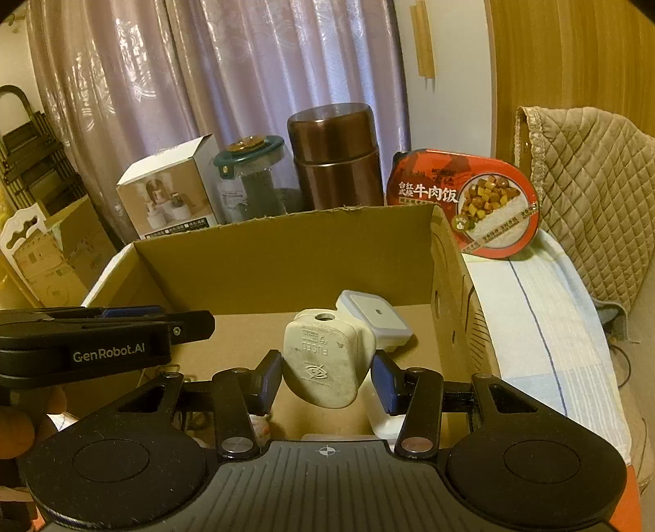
**Question:** distance from camera to the spot at 498,81? (in cm) Number only.
**Answer:** 32.0

**Question:** The cream plug seen at 327,359 from the red meal tub seen at 466,204, distance? (in cm) Number only.
**Answer:** 31.0

**Question:** For this image, determine the depth of the spot at 119,173. (in cm) Number only.
**Answer:** 126.3

**Question:** For this image, determine the depth of the red meal tub seen at 466,204. (in cm) Number only.
**Answer:** 34.7

**Question:** What is the distance between the camera and the spot at 371,294? (in cm) Number only.
**Answer:** 31.1

**Question:** please estimate depth for the cream plug seen at 327,359
(in cm) Number only.
**Answer:** 12.7

